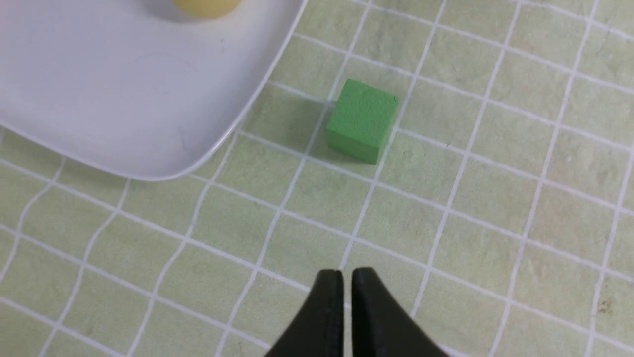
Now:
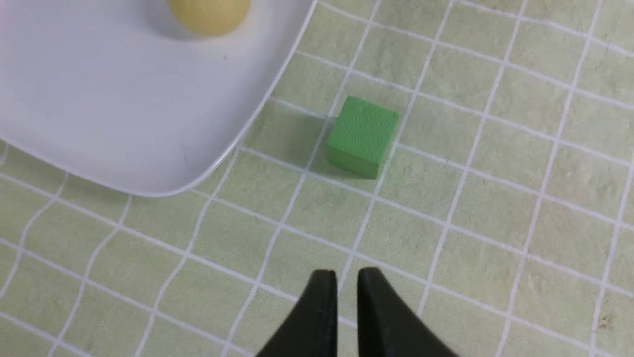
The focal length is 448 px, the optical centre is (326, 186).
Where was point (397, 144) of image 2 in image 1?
[397, 128]
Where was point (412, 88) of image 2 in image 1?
[412, 72]
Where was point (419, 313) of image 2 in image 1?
[418, 300]
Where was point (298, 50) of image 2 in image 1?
[296, 33]
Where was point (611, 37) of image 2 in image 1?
[613, 21]
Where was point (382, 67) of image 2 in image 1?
[382, 51]
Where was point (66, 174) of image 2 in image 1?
[63, 159]
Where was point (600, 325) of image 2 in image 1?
[599, 310]
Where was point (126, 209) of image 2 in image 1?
[124, 193]
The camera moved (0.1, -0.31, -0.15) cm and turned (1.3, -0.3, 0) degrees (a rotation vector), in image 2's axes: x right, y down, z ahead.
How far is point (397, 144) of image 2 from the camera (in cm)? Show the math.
Same point in image 1: (397, 128)
Lens distortion: small
Corrected for the turn = (397, 128) rotated by (-1.3, 0.3, 0) degrees = (399, 138)
Disparity in y = 138 - 144 = -6 px, too small to triangulate
Estimated depth ~ 29.8 cm
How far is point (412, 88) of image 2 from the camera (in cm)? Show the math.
Same point in image 1: (412, 72)
Lens distortion: small
Corrected for the turn = (412, 72) rotated by (-1.3, 0.3, 0) degrees = (414, 83)
Disparity in y = 83 - 88 = -5 px, too small to triangulate
Estimated depth ~ 31.0 cm
